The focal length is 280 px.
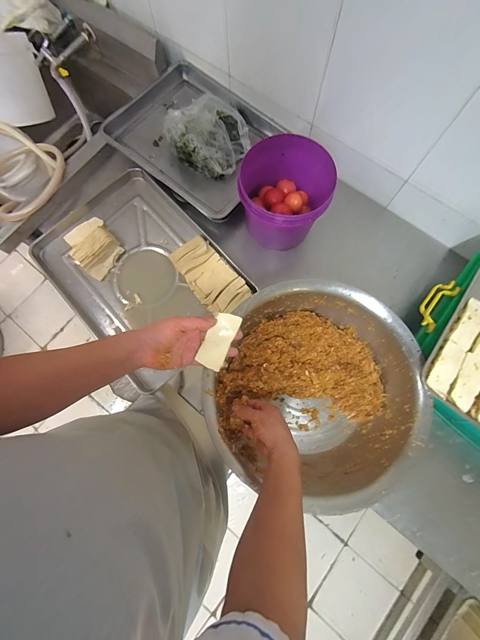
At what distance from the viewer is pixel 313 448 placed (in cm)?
68.4

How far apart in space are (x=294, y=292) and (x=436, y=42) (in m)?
0.588

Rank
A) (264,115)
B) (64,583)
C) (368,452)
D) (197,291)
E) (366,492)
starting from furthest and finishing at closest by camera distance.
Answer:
(264,115)
(197,291)
(368,452)
(366,492)
(64,583)

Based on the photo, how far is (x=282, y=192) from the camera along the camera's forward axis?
0.746 metres

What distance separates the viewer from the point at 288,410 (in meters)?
0.711

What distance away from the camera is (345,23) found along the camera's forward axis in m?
0.577

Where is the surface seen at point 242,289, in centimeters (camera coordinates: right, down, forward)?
(0.5, -8.0, 73.3)

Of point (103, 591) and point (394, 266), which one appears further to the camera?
point (394, 266)

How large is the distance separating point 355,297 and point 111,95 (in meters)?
1.141

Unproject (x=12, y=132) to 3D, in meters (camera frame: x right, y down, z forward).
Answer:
(-0.718, -0.591, 0.868)

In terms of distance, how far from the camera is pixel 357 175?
80.8 cm

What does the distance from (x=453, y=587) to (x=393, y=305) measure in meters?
1.265

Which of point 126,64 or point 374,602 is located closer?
point 126,64

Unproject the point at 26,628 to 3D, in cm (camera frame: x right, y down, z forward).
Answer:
(-12.7, 18.3, 16.4)

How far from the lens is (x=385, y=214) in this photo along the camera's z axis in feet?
2.690

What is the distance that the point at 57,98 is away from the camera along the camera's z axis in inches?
40.97

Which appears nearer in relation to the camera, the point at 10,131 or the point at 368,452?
the point at 368,452

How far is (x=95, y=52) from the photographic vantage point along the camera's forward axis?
0.909m

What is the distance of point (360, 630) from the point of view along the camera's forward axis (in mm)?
1209

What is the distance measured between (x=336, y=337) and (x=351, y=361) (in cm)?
6.9

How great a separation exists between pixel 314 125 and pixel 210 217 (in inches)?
15.25

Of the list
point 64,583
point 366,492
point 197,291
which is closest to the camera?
point 64,583

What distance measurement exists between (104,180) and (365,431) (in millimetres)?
1007
